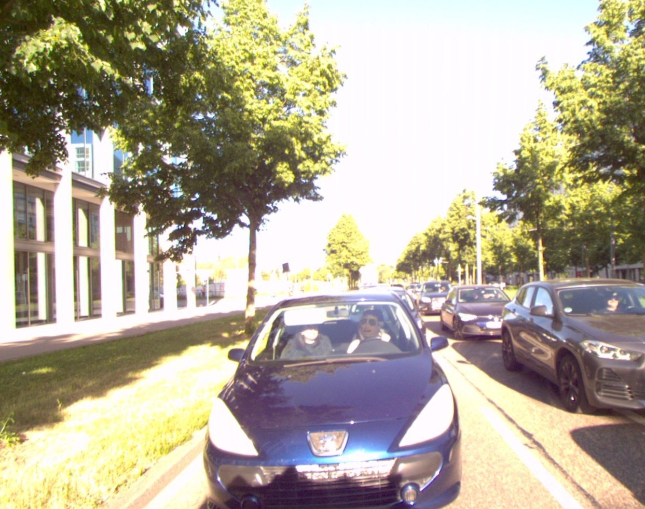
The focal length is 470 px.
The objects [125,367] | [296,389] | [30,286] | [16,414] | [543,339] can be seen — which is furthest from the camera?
[30,286]

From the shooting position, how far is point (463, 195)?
43.6 metres

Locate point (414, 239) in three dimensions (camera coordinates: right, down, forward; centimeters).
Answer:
(1479, -222, 7282)

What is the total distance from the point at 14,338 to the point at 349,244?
39366 mm

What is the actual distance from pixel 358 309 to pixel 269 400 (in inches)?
63.8

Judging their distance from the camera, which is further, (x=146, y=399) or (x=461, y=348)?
(x=461, y=348)

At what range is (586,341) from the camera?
4868mm

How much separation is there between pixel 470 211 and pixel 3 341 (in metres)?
35.2

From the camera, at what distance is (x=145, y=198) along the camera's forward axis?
13.8 meters

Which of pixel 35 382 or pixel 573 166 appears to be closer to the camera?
pixel 35 382

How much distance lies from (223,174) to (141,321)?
15.9 m

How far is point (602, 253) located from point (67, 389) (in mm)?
64134

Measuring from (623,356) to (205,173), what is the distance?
35.6 feet

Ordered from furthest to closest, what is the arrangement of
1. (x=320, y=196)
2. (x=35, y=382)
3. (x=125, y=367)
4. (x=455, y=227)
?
(x=455, y=227) → (x=320, y=196) → (x=125, y=367) → (x=35, y=382)

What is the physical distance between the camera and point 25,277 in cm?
2395

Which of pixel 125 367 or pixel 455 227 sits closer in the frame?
pixel 125 367

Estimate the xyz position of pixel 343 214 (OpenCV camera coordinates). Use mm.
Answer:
(2821, -4570, 55074)

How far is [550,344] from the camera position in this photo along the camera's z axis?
214 inches

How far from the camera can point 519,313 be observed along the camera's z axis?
287 inches

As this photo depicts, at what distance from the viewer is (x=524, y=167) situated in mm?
23545

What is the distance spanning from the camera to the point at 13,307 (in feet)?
66.5

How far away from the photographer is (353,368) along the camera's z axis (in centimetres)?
434

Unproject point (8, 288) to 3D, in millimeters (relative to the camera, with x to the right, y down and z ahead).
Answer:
(-12216, 1442, 20061)
